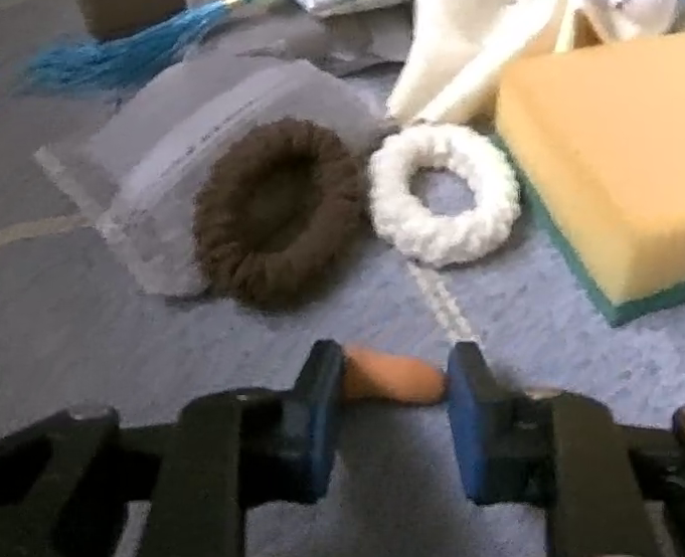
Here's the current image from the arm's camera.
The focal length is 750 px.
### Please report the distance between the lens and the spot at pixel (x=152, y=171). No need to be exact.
About 19 cm

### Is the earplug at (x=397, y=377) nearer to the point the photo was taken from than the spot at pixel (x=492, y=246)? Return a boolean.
True

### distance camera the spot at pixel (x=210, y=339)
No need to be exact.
About 18 cm

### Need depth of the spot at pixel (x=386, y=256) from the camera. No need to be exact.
About 20 cm

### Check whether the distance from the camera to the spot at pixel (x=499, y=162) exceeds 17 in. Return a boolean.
False

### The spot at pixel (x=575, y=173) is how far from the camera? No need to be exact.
About 17 cm

